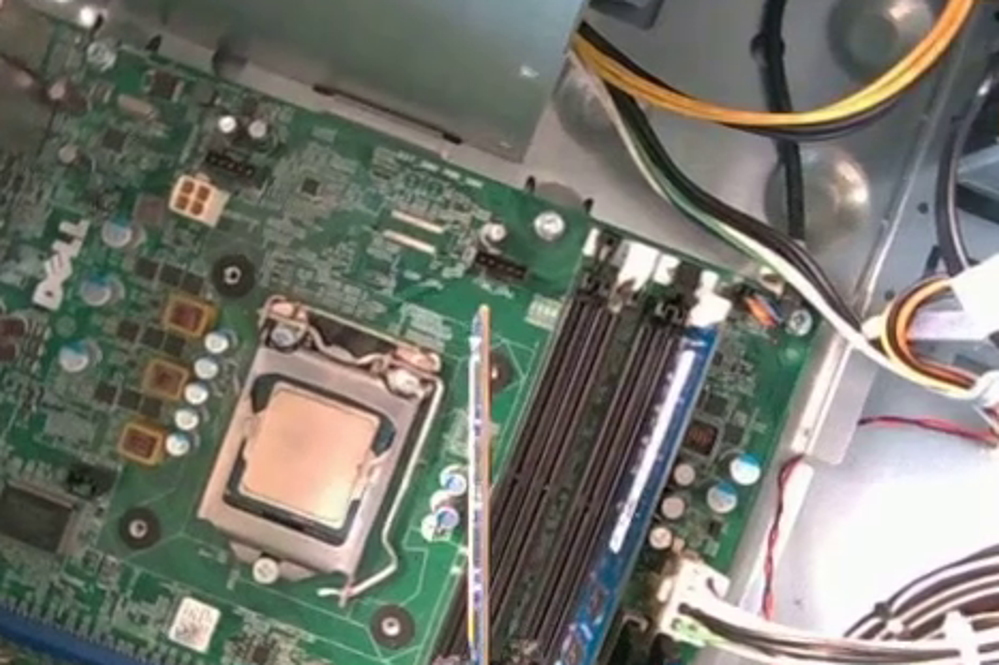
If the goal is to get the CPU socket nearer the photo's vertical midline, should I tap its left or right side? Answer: Left
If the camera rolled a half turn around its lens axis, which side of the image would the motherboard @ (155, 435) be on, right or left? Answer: Right
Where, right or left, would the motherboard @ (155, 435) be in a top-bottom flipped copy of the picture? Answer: Left
